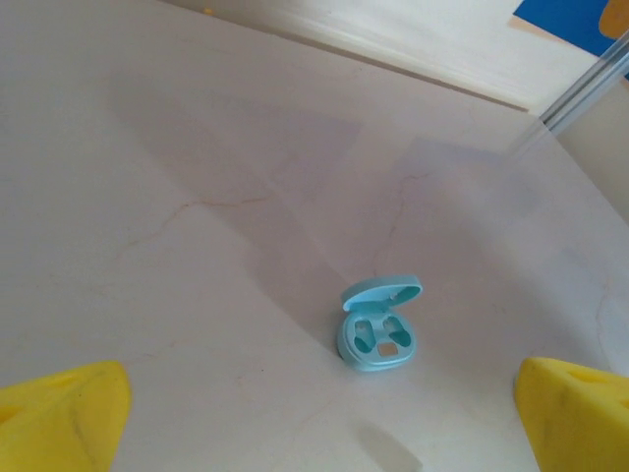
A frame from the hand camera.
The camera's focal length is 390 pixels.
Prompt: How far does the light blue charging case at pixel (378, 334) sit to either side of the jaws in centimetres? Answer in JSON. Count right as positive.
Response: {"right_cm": 4.1}

